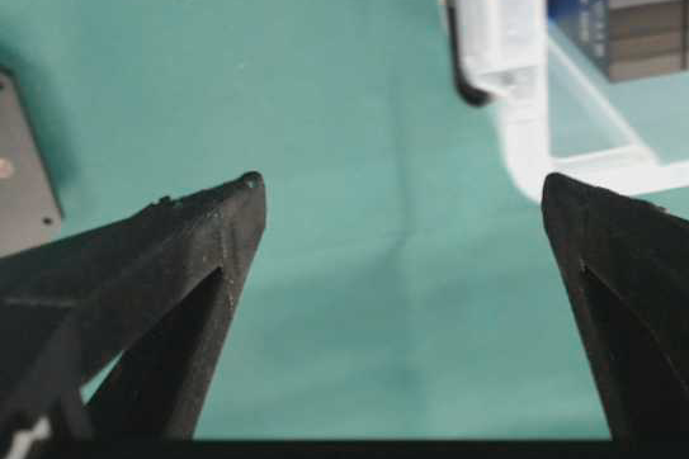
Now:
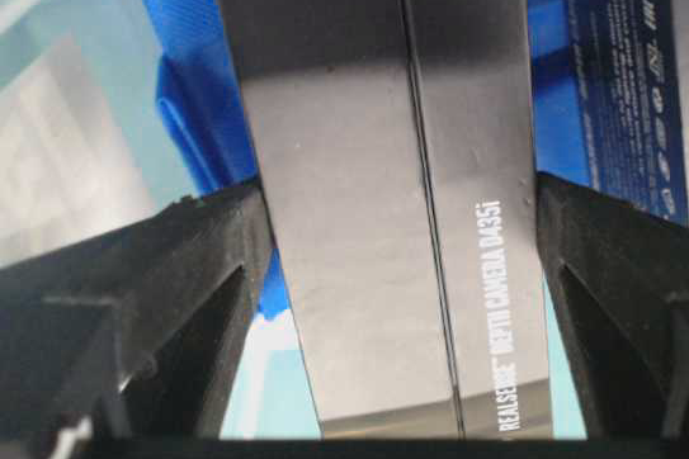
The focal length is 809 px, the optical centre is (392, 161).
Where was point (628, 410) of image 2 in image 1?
on the gripper
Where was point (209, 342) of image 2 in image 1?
on the gripper
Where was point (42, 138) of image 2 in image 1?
out of view
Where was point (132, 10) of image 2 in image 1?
out of view
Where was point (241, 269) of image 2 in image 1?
on the gripper
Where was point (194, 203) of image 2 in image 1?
on the gripper
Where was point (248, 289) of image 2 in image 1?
moved
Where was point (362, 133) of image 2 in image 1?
out of view
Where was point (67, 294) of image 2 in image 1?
on the gripper
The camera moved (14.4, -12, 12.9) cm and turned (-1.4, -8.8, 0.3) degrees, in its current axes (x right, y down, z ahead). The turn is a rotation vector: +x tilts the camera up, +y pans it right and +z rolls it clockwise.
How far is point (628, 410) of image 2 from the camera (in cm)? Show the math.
In image 1: it moves with the camera, so can't triangulate
Depth ~ 12.2 cm
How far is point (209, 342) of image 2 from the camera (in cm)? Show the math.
In image 1: it moves with the camera, so can't triangulate
Depth ~ 13.7 cm
